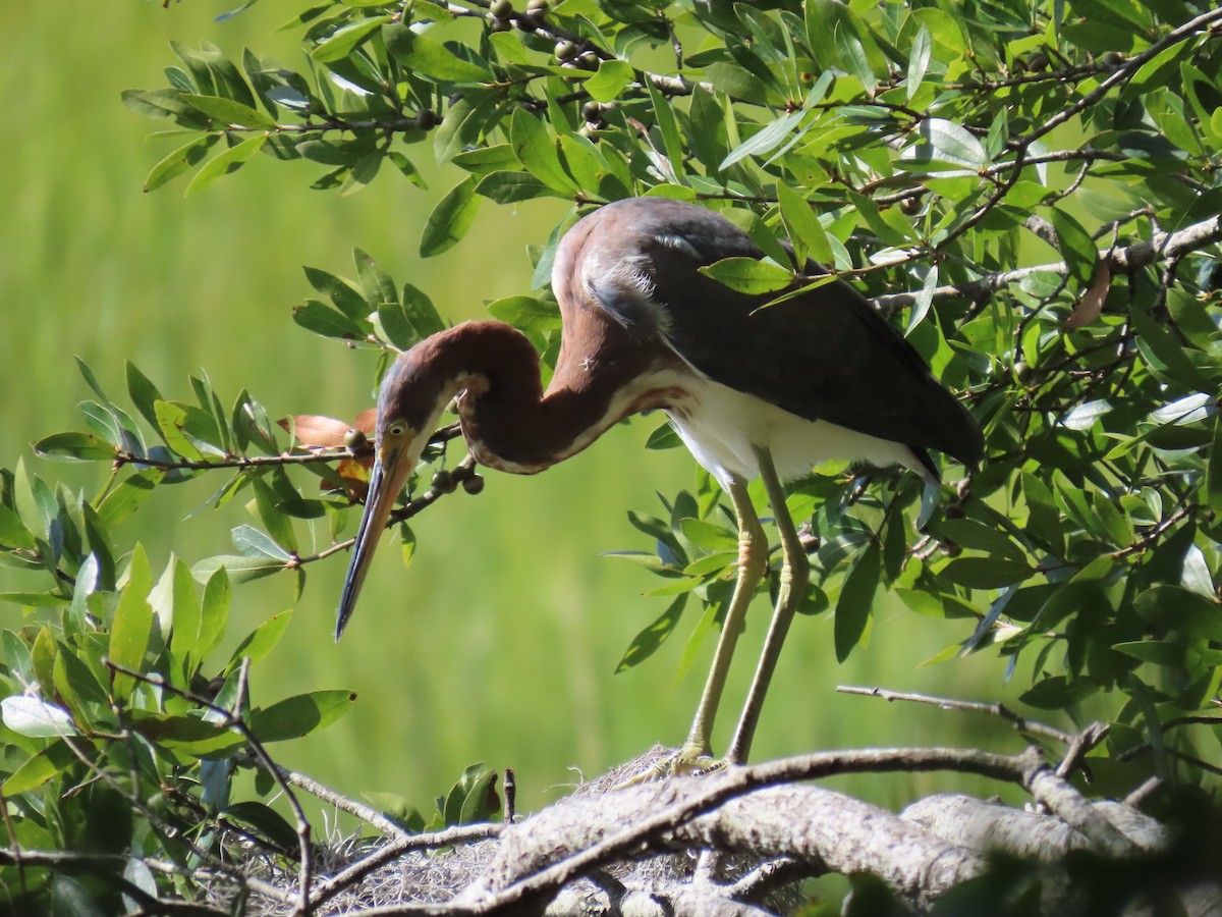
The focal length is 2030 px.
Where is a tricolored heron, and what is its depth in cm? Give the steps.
Position in the image: (683, 373)
Edges: (385, 378), (966, 412)
Apparent size = √((966 − 385)² + (412 − 378)²) = 582 px
True size ≈ 25.5 cm
Distance from the camera = focal length × true size / apparent size = 2030 × 25.5 / 582 = 88.9 cm
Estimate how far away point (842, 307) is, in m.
0.91
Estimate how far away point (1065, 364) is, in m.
0.79
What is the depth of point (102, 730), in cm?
70.6
